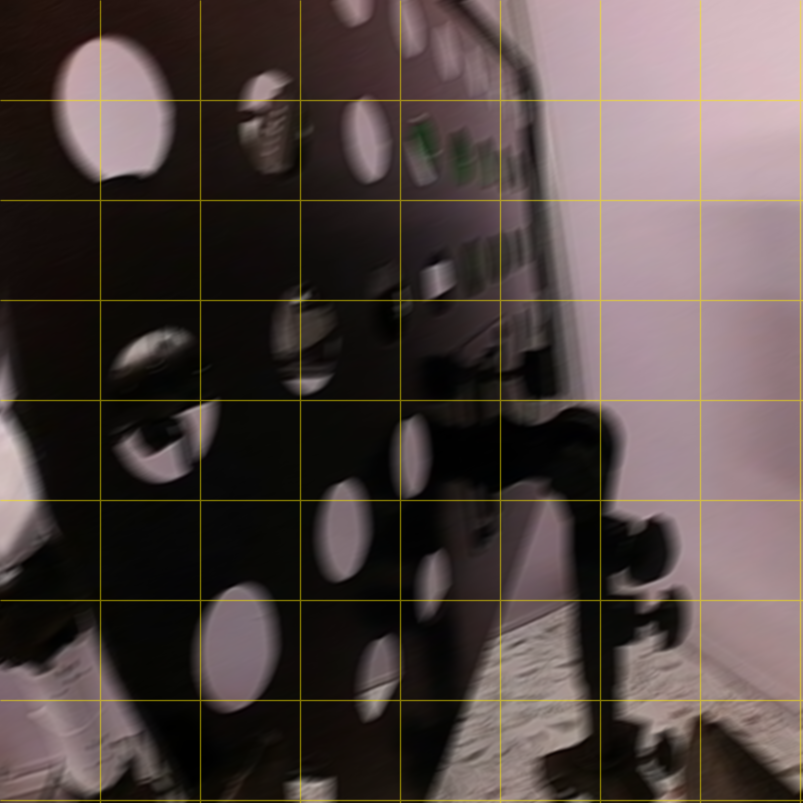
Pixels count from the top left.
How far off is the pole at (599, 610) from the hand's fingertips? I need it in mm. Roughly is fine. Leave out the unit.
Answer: 193
